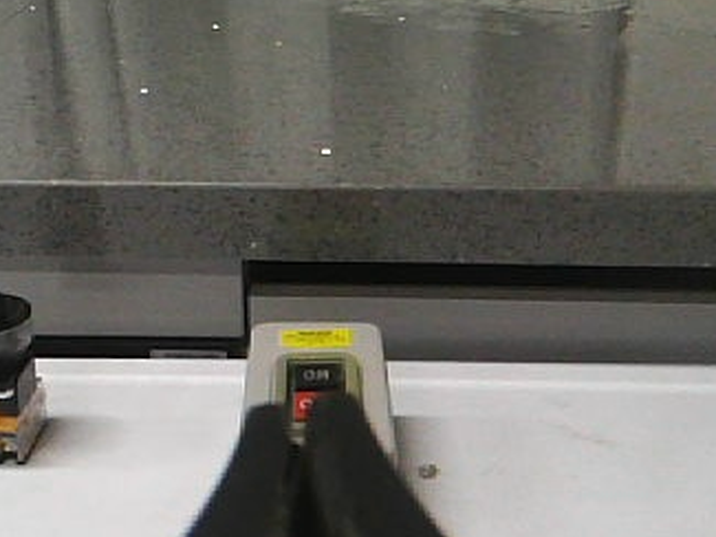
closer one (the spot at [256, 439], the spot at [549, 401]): The spot at [256, 439].
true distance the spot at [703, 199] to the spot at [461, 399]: 14.4 cm.
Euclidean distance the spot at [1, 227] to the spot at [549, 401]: 27.2 cm.
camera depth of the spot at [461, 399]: 52.0 cm.
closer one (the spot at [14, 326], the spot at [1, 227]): The spot at [14, 326].
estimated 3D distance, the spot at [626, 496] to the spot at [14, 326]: 25.8 cm.
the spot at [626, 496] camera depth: 45.7 cm.
